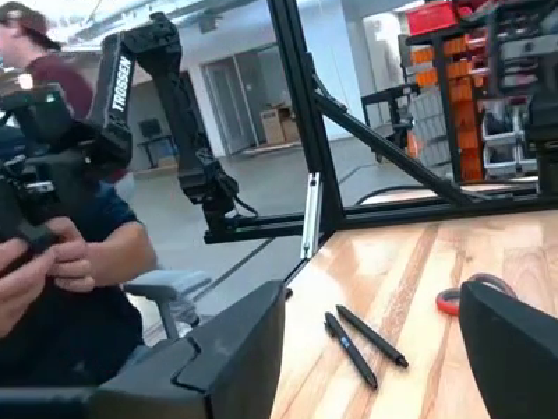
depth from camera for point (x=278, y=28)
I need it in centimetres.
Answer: 70.2 centimetres from the camera.
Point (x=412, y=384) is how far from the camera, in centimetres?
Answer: Point (x=412, y=384) sits about 35.3 centimetres away.
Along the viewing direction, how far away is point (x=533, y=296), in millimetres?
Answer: 417 millimetres, roughly.
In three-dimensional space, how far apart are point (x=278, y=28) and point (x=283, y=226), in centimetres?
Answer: They're about 33.3 centimetres apart.
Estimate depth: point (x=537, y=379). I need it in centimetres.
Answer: I'd estimate 6.7 centimetres.
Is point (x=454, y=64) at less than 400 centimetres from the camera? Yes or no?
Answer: Yes.
